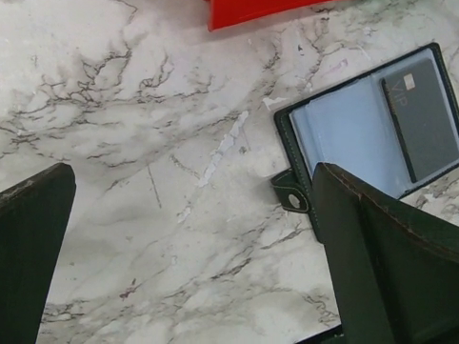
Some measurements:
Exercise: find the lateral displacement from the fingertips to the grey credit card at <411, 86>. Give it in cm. Right: 16.0 centimetres
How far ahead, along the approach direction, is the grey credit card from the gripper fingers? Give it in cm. ~14.1 centimetres
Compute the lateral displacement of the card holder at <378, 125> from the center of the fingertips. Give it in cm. Right: 13.0 centimetres
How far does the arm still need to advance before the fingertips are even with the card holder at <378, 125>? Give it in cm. ~11.2 centimetres
